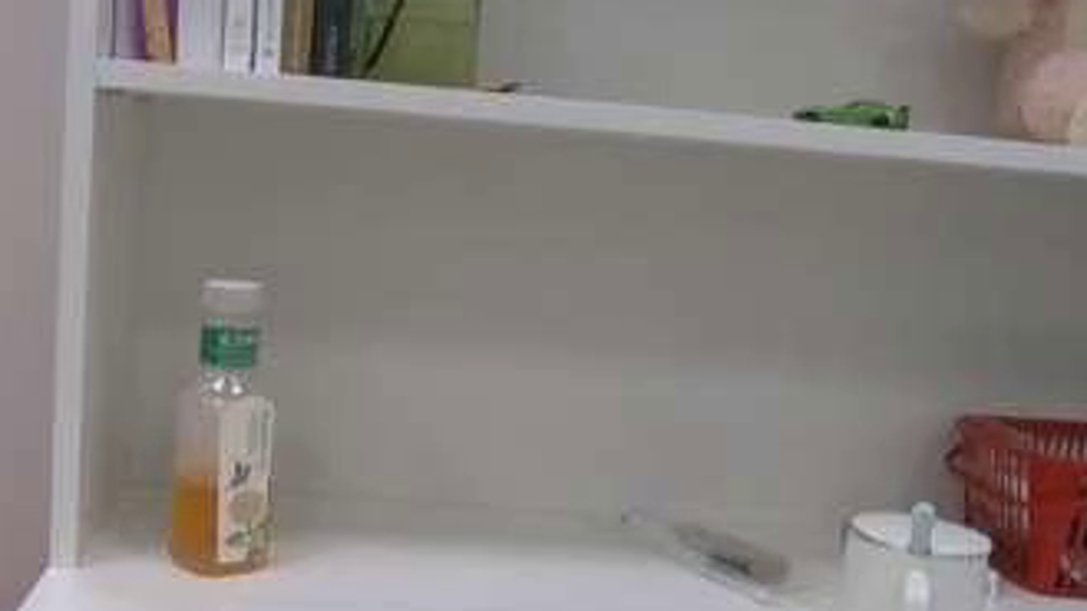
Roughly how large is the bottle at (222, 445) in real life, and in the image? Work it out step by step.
True size: about 20.3 cm
Edges: (218, 576), (227, 282)
Apparent size = sqrt((227 - 218)^2 + (576 - 282)^2) = 294 px
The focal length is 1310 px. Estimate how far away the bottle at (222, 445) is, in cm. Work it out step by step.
Distance = focal length * true size / apparent size = 1310 * 20.3 / 294 = 90.5 cm
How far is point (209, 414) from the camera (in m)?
0.891
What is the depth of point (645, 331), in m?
1.135
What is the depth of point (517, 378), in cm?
113.6
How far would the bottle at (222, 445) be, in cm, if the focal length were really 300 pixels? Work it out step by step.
Distance = focal length * true size / apparent size = 300 * 20.3 / 294 = 20.7 cm
